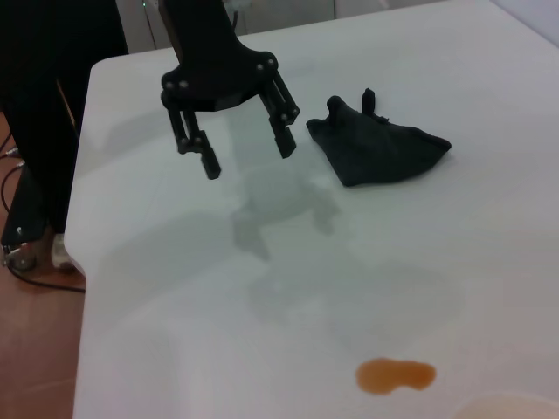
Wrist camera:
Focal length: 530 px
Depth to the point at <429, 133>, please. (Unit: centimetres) 55 centimetres
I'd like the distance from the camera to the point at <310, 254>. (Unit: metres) 0.44 metres
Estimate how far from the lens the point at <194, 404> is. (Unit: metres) 0.35 metres
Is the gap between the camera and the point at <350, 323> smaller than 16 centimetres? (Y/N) N
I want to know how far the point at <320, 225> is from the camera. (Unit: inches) 18 inches
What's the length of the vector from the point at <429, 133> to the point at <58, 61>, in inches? 42 inches
